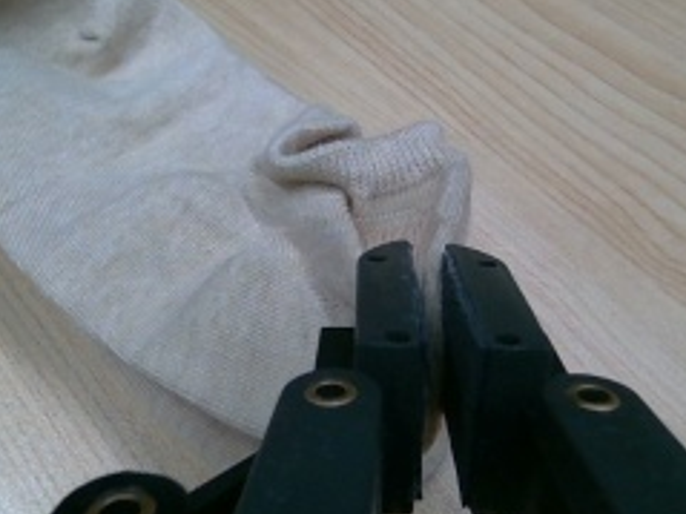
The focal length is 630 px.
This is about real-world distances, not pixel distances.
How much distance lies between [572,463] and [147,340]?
71 millimetres

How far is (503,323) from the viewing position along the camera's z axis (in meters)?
0.078

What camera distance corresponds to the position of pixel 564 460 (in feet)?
0.204

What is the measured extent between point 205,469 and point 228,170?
64 mm

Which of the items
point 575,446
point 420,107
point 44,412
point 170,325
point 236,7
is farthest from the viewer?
point 236,7

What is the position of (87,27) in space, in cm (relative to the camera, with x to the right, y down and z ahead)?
(-6.7, -6.1, 17.0)

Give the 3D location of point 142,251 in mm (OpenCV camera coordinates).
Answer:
(-37, -1, 117)

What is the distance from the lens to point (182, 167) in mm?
144

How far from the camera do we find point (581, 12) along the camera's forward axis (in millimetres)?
223

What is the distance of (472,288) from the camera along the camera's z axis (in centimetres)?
8.6

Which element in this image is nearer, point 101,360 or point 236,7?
point 101,360

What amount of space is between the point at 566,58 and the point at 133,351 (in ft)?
0.558

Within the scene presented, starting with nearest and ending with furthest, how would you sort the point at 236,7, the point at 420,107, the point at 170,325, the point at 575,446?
the point at 575,446, the point at 170,325, the point at 420,107, the point at 236,7

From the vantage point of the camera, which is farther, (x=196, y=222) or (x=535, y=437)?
(x=196, y=222)

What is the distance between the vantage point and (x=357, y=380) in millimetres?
71

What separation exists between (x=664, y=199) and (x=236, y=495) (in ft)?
0.505

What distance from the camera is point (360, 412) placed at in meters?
0.066

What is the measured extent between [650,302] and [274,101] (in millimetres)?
110

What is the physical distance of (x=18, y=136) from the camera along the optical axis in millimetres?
150

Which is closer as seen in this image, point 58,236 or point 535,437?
point 535,437

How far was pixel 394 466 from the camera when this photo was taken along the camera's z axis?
0.075 m

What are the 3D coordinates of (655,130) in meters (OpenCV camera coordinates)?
(0.097, -0.039, 0.189)

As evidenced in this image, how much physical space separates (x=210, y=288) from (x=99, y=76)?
9.3 cm
